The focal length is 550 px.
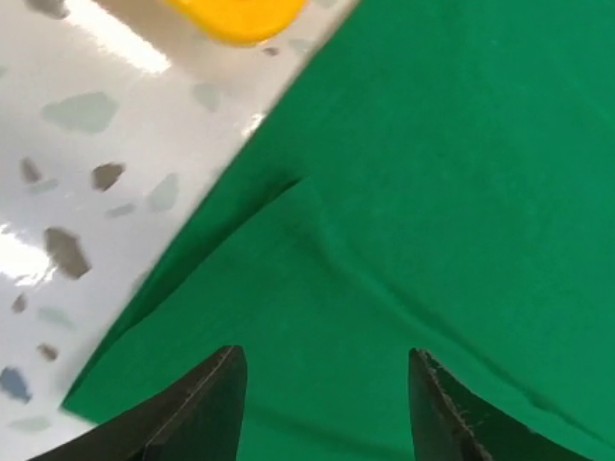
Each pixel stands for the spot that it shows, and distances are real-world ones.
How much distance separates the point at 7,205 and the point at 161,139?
0.196 feet

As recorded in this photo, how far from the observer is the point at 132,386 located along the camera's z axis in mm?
226

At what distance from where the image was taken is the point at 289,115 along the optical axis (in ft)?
0.745

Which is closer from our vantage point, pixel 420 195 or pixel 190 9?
pixel 190 9

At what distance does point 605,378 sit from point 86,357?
0.865 feet

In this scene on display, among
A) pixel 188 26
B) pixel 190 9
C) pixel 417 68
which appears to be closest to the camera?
pixel 190 9

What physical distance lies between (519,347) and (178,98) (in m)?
0.198

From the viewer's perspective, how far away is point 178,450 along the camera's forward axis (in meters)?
0.088

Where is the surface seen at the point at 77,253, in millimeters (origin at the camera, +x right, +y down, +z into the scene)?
(-87, 9, 217)

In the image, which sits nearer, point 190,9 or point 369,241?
point 190,9

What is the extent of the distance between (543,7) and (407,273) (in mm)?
134

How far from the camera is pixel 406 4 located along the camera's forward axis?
0.230 metres

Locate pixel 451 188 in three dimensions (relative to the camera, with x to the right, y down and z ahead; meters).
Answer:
(0.066, -0.019, 0.247)

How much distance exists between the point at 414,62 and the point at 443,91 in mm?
18

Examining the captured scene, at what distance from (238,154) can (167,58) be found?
43 mm

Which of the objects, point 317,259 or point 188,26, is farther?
point 317,259

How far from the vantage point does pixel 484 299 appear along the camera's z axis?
0.260 m

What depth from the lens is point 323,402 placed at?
248 mm

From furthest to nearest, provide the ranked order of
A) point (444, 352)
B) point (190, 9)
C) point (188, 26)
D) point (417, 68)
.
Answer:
point (444, 352), point (417, 68), point (188, 26), point (190, 9)

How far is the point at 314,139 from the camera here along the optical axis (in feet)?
0.752

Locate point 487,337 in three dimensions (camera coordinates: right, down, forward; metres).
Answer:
(0.089, 0.053, 0.264)

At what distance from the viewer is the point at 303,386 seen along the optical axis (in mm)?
245

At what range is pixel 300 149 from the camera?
0.229 meters
